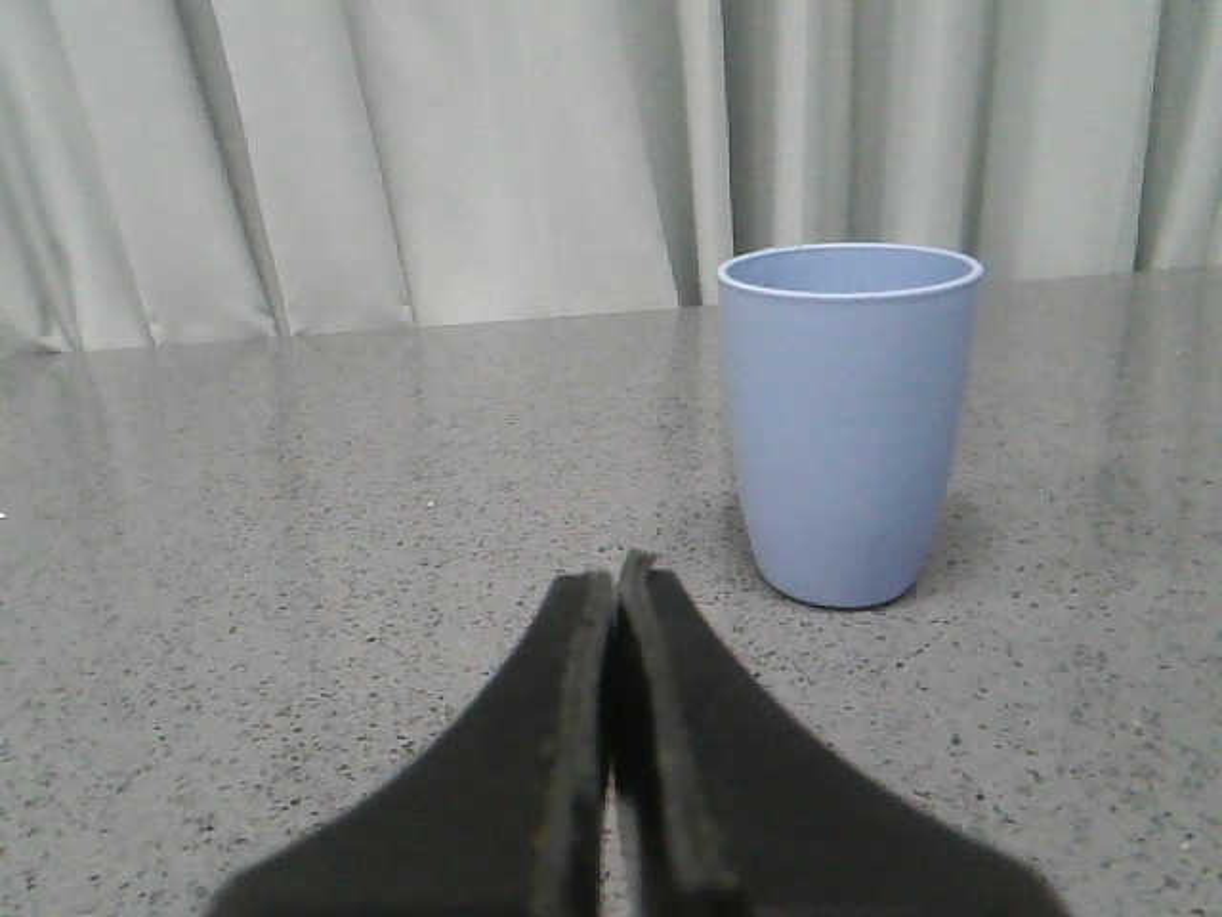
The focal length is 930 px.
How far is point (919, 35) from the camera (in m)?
0.658
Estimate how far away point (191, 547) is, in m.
0.365
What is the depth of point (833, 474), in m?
0.275
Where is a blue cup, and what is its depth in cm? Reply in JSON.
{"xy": [846, 421], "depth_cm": 26.6}
